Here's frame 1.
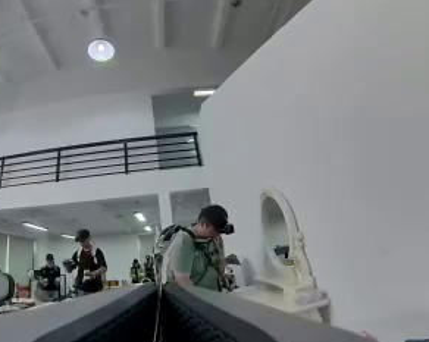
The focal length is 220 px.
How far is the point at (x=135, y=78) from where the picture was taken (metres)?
5.0 m.
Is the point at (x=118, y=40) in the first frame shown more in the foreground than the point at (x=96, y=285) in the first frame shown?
Nope.
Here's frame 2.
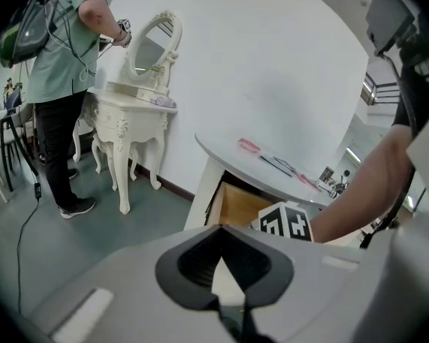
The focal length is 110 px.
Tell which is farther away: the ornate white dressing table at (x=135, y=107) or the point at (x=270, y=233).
The ornate white dressing table at (x=135, y=107).
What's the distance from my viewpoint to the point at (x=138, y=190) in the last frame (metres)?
1.0 m.
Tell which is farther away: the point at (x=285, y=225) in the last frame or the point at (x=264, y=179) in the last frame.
The point at (x=264, y=179) in the last frame.
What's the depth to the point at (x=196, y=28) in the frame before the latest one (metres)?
5.0 m.
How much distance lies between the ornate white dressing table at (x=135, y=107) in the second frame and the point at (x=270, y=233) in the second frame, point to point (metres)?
0.7 m.
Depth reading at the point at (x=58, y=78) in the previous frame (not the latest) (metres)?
4.7 m.
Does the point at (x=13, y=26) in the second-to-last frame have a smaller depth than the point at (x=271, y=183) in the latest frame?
Nope.
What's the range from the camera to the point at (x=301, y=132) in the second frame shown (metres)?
0.6 m.
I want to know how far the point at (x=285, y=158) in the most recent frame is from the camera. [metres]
0.7 m.
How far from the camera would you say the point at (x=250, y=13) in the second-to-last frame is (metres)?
4.8 m.
